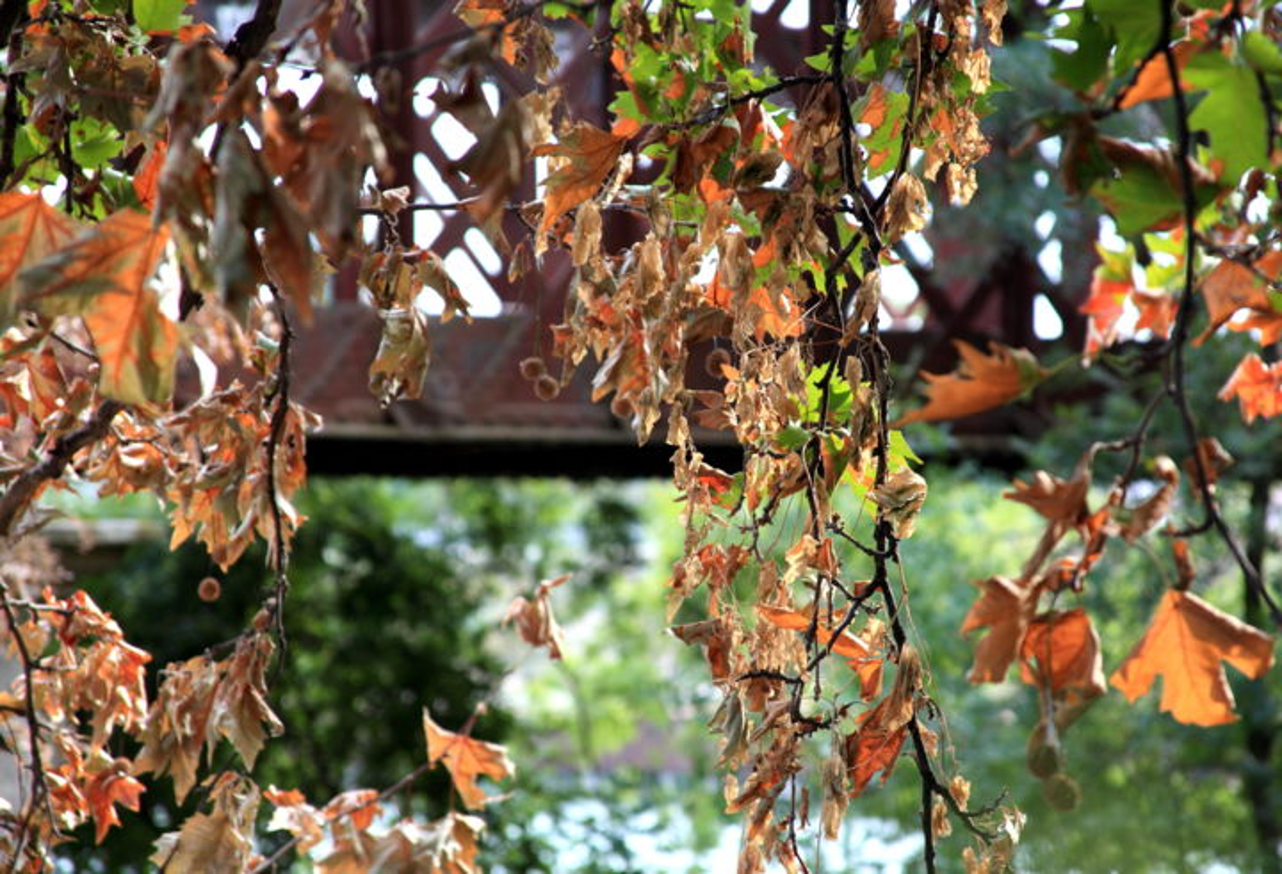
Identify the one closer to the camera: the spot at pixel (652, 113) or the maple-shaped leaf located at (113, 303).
The maple-shaped leaf located at (113, 303)

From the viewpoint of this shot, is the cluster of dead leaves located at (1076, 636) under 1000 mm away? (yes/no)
No

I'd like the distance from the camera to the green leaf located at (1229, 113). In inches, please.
71.6 in

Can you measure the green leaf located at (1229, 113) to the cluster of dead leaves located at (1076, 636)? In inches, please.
17.6 in

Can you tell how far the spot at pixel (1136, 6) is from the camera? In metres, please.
1.843 m

